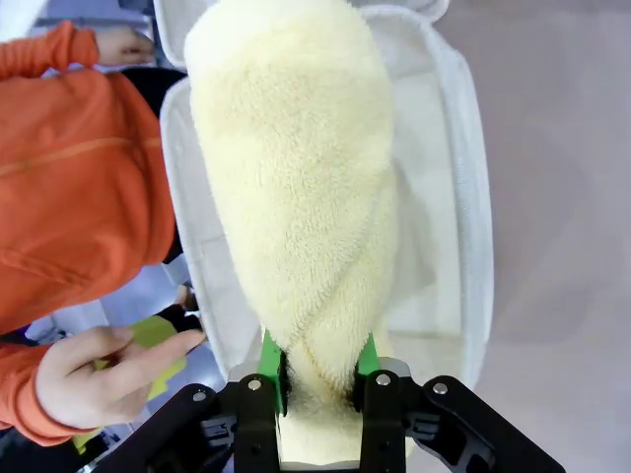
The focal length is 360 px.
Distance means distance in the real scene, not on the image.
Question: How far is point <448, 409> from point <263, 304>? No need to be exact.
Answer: ~7 cm

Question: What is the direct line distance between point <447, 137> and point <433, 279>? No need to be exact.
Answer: ~13 cm

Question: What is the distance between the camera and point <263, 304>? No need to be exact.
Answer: ~12 cm

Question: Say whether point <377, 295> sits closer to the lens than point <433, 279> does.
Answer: Yes

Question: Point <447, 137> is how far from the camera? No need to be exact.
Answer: ~28 cm

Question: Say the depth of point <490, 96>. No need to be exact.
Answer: ~26 cm

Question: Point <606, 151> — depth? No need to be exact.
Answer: ~22 cm

